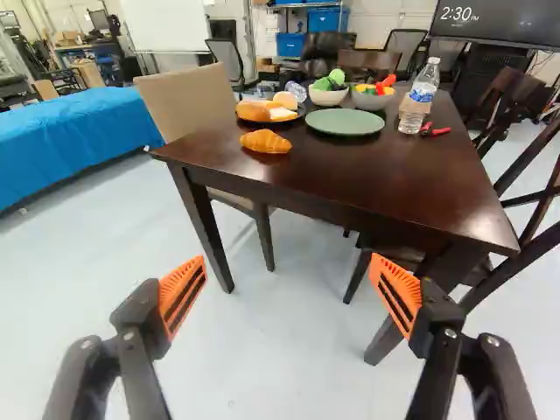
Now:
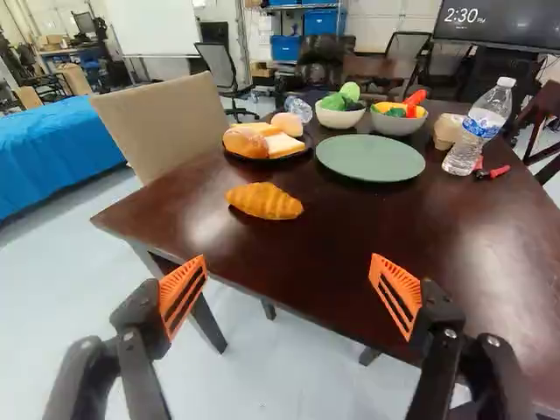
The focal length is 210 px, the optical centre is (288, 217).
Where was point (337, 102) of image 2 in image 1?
[324, 84]
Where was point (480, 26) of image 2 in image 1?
[474, 24]
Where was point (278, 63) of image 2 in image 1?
[283, 59]
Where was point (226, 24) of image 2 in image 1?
[234, 21]
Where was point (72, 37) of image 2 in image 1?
[86, 33]
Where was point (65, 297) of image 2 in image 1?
[97, 252]
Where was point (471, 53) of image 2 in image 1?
[466, 50]
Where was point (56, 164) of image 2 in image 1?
[85, 145]
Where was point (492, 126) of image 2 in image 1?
[425, 93]
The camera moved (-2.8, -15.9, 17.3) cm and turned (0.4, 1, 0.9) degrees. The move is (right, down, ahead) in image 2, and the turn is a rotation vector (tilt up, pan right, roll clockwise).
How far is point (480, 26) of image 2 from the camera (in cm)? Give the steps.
Same point in image 1: (474, 24)
Lens distortion: too large to triangulate
Depth by eye ≈ 211.9 cm
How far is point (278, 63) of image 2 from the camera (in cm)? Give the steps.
Same point in image 1: (283, 59)
Lens distortion: small
With the camera's turn undone = (283, 59) rotated by (-0.4, -1, -0.9) degrees = (277, 61)
Shift in y = 61 - 63 = -2 px, too small to triangulate
Depth by eye ≈ 295.2 cm
